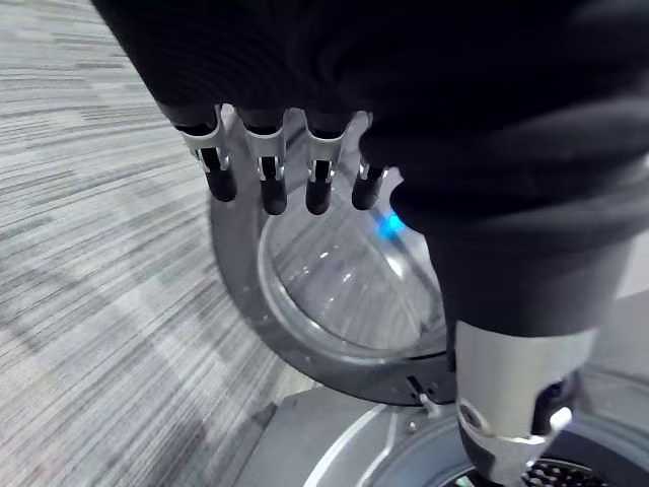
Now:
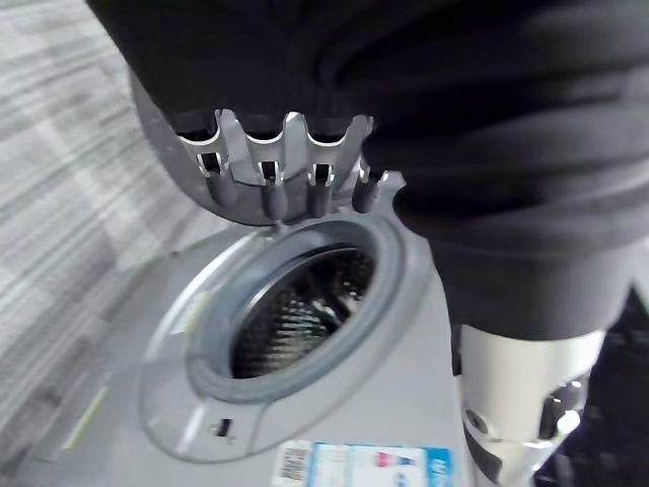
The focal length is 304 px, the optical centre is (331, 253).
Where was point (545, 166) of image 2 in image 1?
on the gripper
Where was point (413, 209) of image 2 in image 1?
on the gripper
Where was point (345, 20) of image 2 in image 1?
on the gripper
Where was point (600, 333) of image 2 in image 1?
on the gripper
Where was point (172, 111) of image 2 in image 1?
on the gripper
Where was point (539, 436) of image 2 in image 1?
on the gripper
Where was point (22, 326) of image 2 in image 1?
out of view
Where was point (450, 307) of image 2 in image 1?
on the gripper
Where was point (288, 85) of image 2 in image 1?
on the gripper
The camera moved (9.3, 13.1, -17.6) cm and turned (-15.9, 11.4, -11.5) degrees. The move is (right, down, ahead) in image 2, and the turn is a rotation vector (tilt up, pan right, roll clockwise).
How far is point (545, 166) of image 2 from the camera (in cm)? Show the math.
In image 1: it moves with the camera, so can't triangulate
Depth ≈ 5.3 cm
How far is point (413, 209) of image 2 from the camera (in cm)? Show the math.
In image 1: it moves with the camera, so can't triangulate
Depth ≈ 7.4 cm
